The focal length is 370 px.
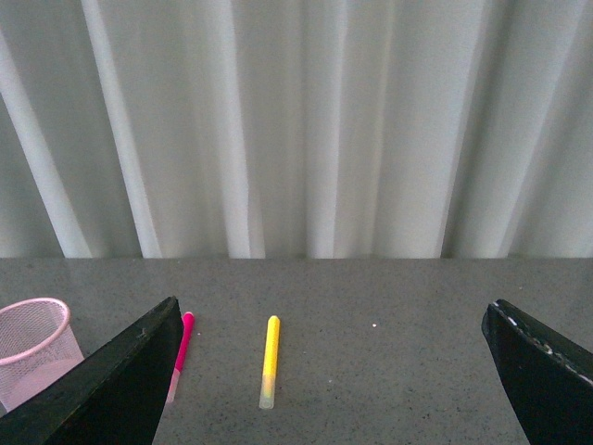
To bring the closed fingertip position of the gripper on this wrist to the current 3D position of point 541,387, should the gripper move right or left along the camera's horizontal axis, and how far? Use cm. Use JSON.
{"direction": "right", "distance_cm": 4.4}

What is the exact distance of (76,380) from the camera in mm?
68

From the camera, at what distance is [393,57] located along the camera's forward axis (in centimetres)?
52.3

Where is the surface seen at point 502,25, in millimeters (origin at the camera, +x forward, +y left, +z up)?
(498, -280, 275)

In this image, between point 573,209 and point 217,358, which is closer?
point 217,358

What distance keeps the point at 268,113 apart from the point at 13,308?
402 millimetres

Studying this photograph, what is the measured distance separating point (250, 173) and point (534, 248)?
54.1cm

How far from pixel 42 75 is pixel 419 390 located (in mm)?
640

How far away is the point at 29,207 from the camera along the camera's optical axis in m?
0.646

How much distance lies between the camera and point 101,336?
1.614 feet

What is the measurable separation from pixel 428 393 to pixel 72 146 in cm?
60.9

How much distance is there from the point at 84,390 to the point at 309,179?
1.816ft

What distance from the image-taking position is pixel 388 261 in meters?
0.646

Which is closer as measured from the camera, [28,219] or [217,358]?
[217,358]

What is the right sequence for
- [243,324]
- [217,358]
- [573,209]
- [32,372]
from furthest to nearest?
[573,209] > [243,324] > [217,358] > [32,372]

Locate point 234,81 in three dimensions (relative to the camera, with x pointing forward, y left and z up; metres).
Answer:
(0.507, 0.086, 0.201)

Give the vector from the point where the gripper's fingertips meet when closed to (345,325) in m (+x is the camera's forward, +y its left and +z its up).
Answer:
(0.404, -0.058, -0.113)

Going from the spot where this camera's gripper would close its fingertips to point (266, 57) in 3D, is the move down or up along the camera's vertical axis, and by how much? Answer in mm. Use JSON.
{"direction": "up", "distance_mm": 263}

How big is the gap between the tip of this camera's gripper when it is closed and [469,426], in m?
0.370

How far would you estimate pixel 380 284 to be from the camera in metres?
0.589

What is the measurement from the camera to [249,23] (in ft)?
1.592

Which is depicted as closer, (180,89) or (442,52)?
(442,52)

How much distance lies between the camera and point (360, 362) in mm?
448

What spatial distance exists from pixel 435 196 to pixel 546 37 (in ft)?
0.818

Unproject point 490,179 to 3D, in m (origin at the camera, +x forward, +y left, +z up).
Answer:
(0.593, -0.313, 0.077)

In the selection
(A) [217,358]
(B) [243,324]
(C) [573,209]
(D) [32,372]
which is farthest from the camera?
(C) [573,209]

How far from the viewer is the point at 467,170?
60.8 centimetres
